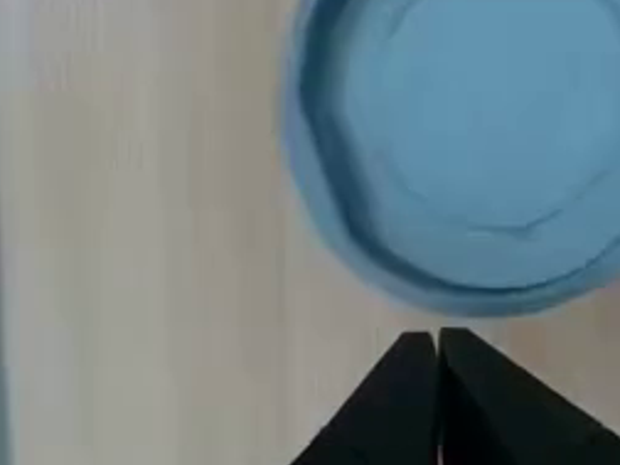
What is the depth value of the spot at pixel 594,397? A rough figure will do.
Answer: About 15cm.
What's the distance between the spot at pixel 97,190 and the spot at pixel 225,166? A rough figure will do.
Answer: About 4cm.
Give me the depth of the spot at pixel 97,190. A rough figure will do.
Answer: About 19cm.
How far back from the lens is the spot at pixel 141,23? A rough figure will do.
Answer: About 18cm.
Depth of the spot at pixel 62,205 from the viewer? A rough figure will do.
Answer: About 20cm.
Any idea how far the spot at pixel 594,397 is from the spot at pixel 62,205? A rough figure will do.
Answer: About 13cm.
How far from the camera would you say the spot at pixel 3,136 is? A rough figure will do.
Answer: About 21cm.
depth of the spot at pixel 225,166
A rough figure will do.
Answer: About 17cm.
